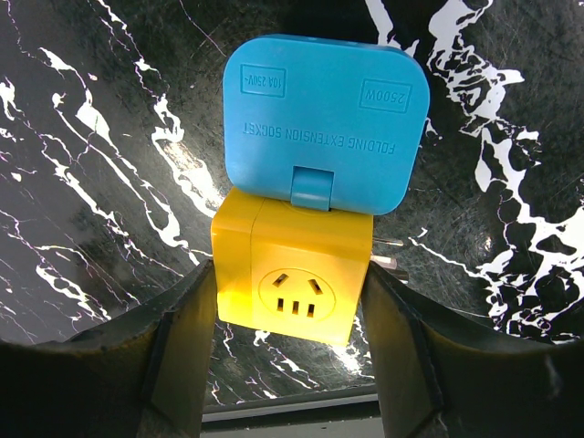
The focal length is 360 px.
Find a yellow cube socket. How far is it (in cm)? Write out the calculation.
Pixel: (290, 264)
Edges: (213, 252), (362, 281)
Apparent span = sqrt((362 - 213)^2 + (281 - 252)^2) = 152 px
True span ≈ 5.6 cm
Distance from the camera = focal length * true span / apparent span = 360 * 5.6 / 152 = 13.3 cm
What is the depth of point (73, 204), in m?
0.222
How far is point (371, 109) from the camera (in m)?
0.109
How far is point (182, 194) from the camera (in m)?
0.199
